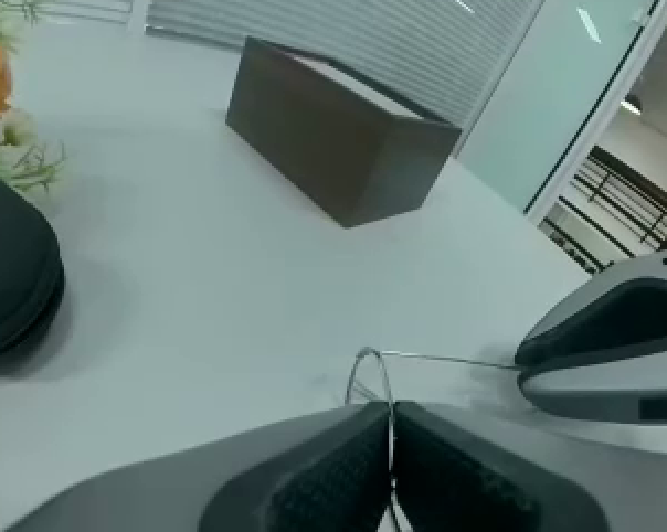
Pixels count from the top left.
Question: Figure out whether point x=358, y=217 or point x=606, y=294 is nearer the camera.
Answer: point x=606, y=294

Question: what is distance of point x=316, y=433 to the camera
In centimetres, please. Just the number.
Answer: 8.3

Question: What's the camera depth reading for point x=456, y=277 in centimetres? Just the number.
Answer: 26.7

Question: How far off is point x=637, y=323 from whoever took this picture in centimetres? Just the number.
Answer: 13.8

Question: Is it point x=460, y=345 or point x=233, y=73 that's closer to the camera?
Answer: point x=460, y=345

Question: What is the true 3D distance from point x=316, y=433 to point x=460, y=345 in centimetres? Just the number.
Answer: 15.1

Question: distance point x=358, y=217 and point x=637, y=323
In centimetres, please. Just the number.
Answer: 20.9

